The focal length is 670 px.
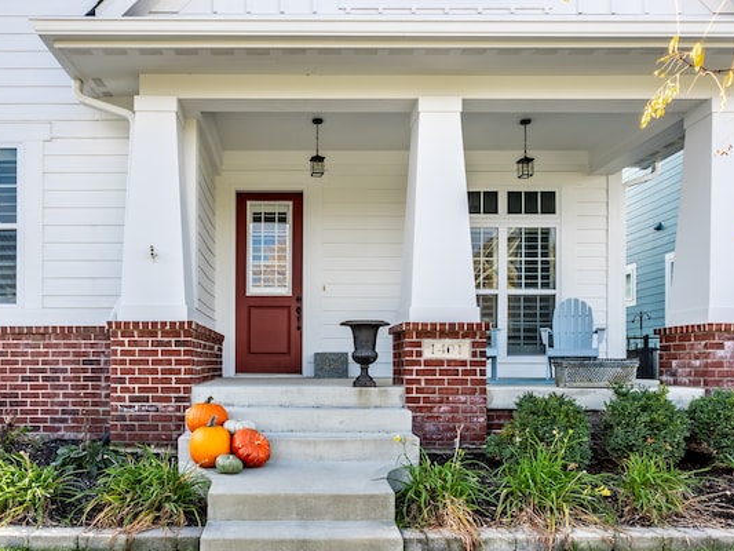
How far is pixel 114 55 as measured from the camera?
5273 mm

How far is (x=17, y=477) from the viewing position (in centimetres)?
411

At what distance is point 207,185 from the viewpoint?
6.75 metres

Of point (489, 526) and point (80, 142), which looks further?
point (80, 142)

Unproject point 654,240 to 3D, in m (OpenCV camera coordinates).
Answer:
(4.89, -0.60, 11.33)

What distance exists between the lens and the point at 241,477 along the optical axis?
427 cm

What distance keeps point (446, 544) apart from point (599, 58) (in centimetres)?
383

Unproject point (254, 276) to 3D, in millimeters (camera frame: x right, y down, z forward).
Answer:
(-1255, 8, 7500)

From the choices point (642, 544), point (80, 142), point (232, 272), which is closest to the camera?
point (642, 544)

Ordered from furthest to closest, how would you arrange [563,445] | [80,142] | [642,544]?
[80,142], [563,445], [642,544]

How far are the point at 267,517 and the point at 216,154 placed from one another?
4.26 m

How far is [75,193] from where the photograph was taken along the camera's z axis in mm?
6271

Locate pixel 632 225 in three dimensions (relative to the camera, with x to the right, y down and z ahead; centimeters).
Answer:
(488, -92, 1228)

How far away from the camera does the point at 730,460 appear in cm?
459

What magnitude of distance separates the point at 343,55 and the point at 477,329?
7.87 ft

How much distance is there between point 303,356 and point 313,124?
2.48m

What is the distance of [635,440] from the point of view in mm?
4605

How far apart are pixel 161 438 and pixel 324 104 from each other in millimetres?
3012

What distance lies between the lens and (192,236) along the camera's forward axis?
5.84 meters

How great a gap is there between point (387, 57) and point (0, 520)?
4.11 m

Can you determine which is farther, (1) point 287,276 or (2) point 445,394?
(1) point 287,276

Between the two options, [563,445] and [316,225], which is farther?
[316,225]

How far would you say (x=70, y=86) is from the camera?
6.33m
